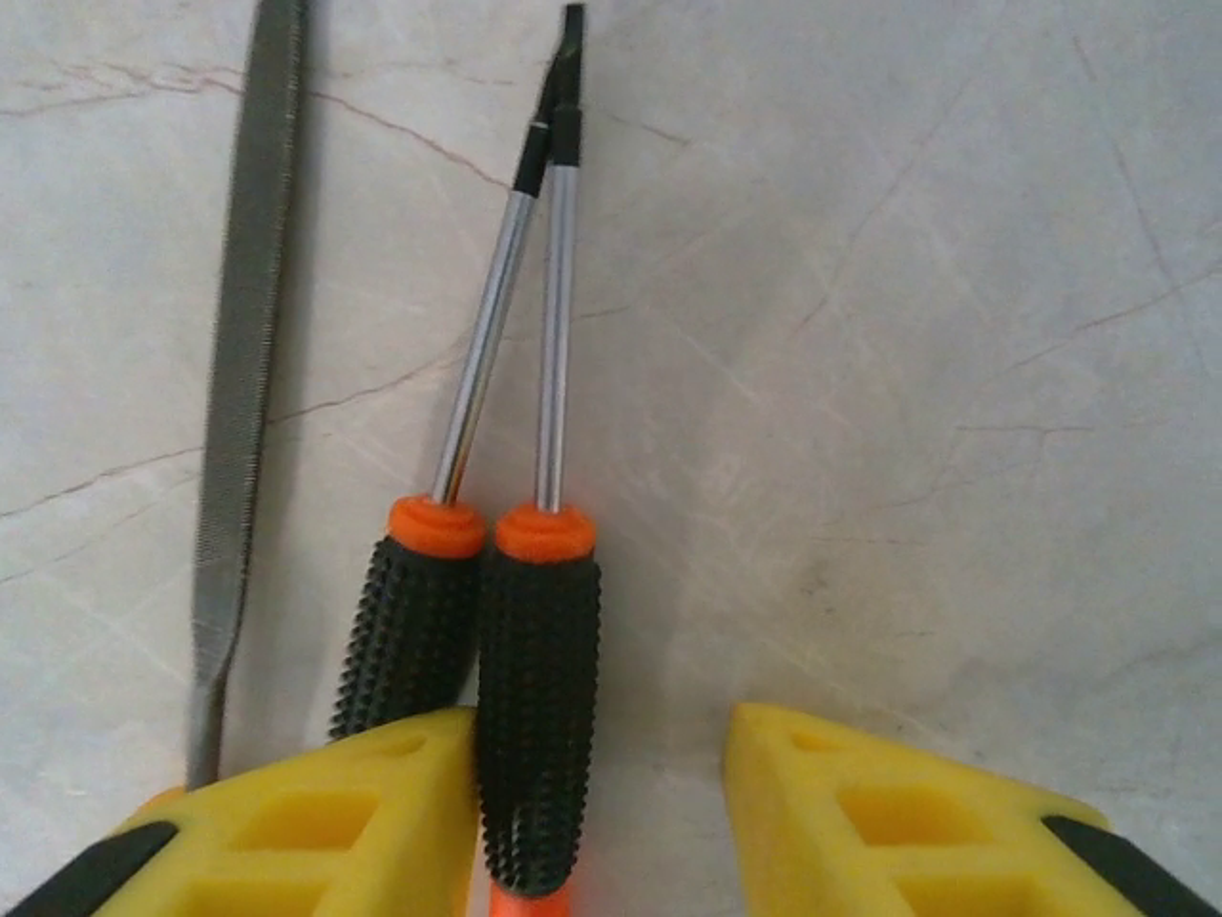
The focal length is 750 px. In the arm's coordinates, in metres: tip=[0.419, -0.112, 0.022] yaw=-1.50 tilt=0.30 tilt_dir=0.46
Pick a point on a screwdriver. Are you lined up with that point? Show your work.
Screwdriver: at (413, 629)
Where the gripper would land: (606, 745)
Offset right in the image ~ -0.020 m
Offset up in the image ~ 0.018 m
Image right, in the arm's axes = (cos(yaw), sin(yaw)) = (cos(-1.50), sin(-1.50)) = (0.071, -0.997)
Image up, in the arm's axes = (-sin(yaw), cos(yaw)) = (0.997, 0.071)
Move = offset right * image right + offset up * image up = -0.020 * (0.071, -0.997) + 0.018 * (0.997, 0.071) = (0.017, 0.021) m
New position = tip + move = (0.419, -0.112) + (0.017, 0.021) = (0.436, -0.091) m
Distance to move = sqrt(0.017**2 + 0.021**2) = 0.027 m
Lined up (within 0.02 m)? 0.027 >= 0.02, so no
